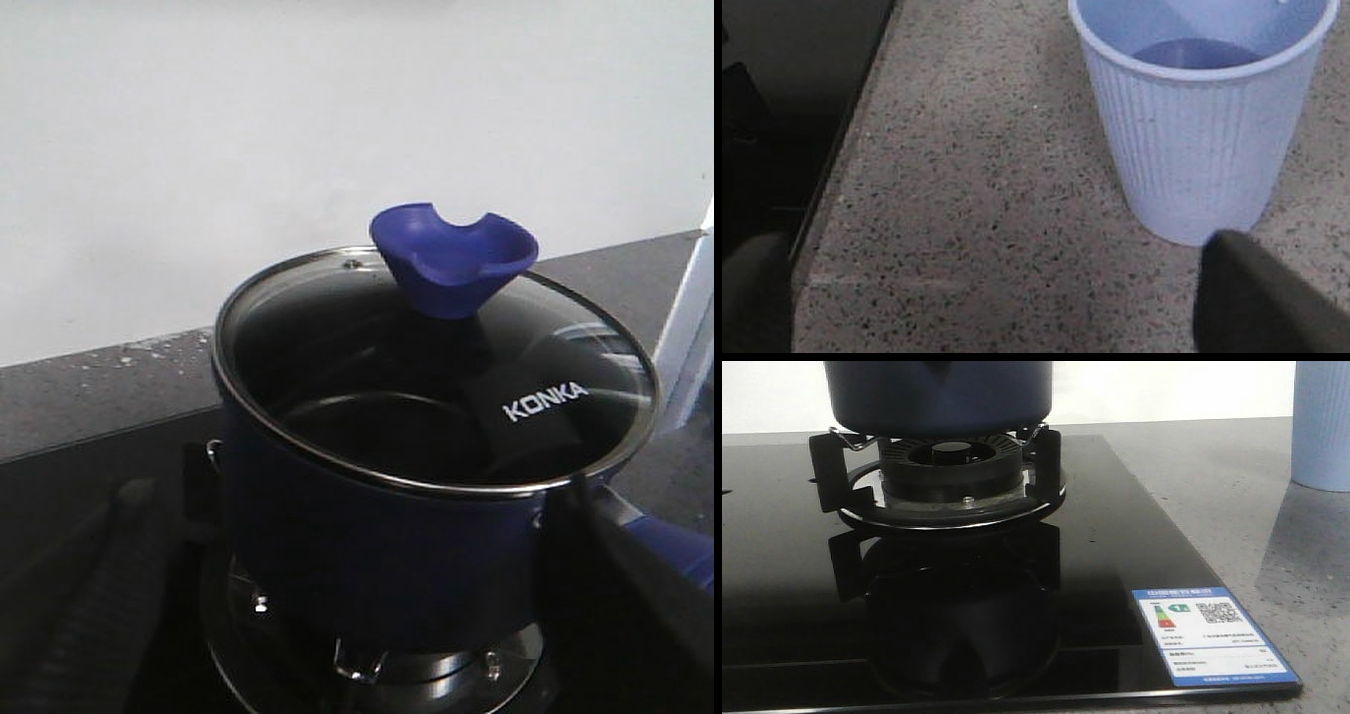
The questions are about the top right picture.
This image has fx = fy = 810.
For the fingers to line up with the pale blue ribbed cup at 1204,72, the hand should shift 0.056 meters to the right.
